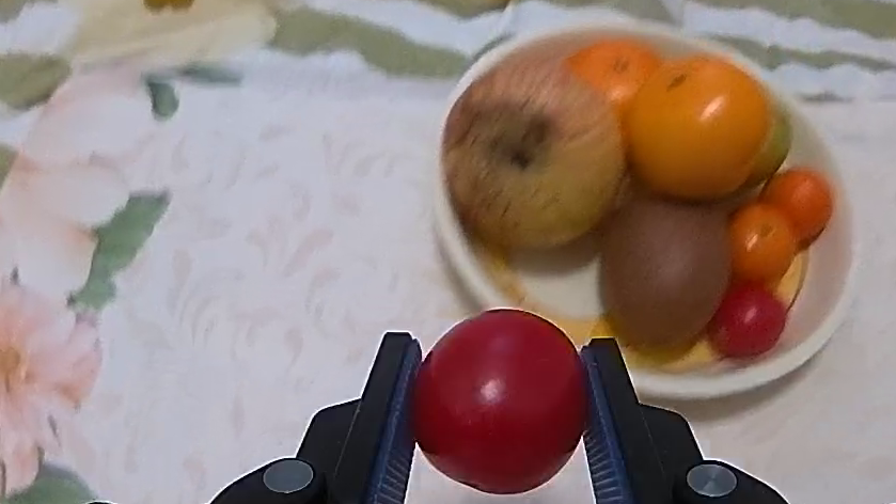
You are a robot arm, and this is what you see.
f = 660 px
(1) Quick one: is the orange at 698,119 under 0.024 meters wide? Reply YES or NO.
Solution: NO
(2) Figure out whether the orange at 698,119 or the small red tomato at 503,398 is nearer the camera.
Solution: the small red tomato
